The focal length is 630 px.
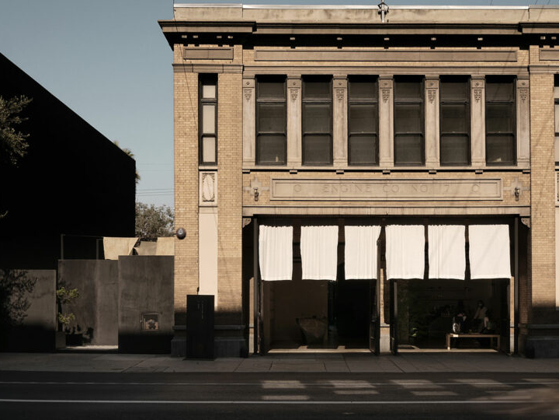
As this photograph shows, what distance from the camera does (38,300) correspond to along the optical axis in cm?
2090

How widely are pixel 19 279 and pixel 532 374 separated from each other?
52.4 feet

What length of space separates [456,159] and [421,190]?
161 cm

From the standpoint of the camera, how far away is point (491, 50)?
2044 cm

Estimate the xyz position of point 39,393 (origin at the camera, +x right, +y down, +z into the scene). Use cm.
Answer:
(-510, 390, 1358)

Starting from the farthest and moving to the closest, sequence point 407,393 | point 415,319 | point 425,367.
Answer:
point 415,319, point 425,367, point 407,393

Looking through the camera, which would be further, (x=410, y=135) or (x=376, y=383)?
(x=410, y=135)

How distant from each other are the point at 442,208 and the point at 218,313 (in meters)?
7.85

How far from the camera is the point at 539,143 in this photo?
66.1ft

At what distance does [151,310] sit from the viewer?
20717mm

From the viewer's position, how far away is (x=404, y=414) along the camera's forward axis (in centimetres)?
1124

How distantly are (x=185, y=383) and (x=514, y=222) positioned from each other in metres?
12.0

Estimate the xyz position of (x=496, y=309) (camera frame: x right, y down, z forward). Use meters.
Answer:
(7.40, 3.40, 21.48)

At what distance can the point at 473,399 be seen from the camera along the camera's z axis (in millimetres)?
12625

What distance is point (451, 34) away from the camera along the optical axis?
66.2 ft

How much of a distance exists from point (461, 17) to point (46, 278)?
16006mm

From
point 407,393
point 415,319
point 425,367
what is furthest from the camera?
point 415,319

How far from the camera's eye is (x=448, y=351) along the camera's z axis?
21168mm

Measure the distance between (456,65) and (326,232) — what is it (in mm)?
6849

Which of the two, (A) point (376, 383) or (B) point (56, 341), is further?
(B) point (56, 341)

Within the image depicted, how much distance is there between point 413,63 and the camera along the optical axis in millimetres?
20492

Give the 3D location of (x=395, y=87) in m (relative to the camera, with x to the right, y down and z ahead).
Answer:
(3.81, -4.01, 20.71)
